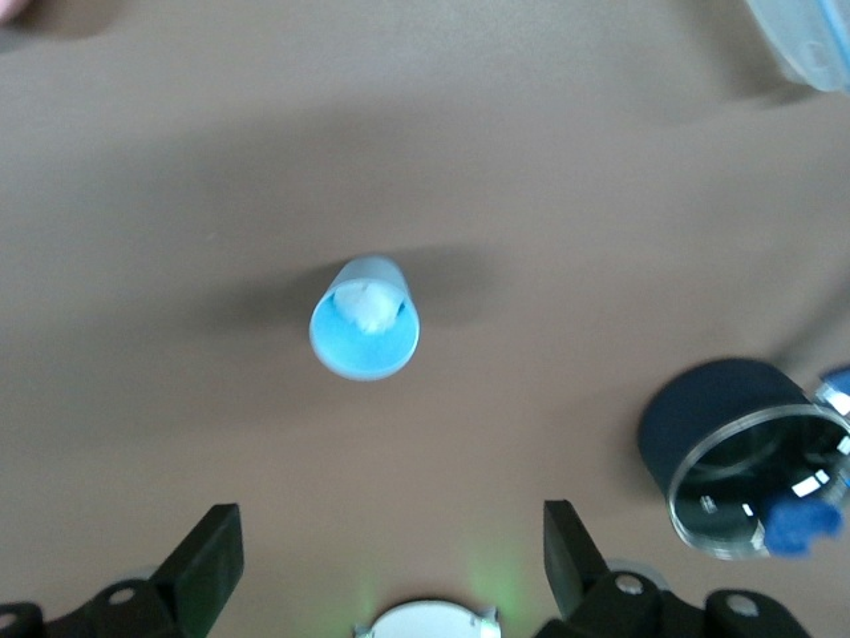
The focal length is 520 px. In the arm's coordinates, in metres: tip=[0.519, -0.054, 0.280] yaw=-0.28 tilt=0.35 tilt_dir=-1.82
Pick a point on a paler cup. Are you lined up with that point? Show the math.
Paler cup: pixel (365, 324)
Going straight down, the gripper lands at: (405, 237)
Error right in the picture ≈ -0.034 m
Error up in the picture ≈ -0.065 m
Picture right, in the arm's axes = (cos(yaw), sin(yaw)) = (cos(-0.28), sin(-0.28)) = (0.961, -0.276)
Picture up, in the arm's axes = (-sin(yaw), cos(yaw)) = (0.276, 0.961)
Move = error right · picture right + error up · picture up = -0.034 · (0.961, -0.276) + (-0.065) · (0.276, 0.961) = (-0.051, -0.053) m
Target = tip + move = (0.519, -0.054) + (-0.051, -0.053) = (0.468, -0.107) m
Length of the move = √((-0.051)² + (-0.053)²) = 0.074 m
Lined up (within 0.02 m)? 0.074 ≥ 0.02, so no
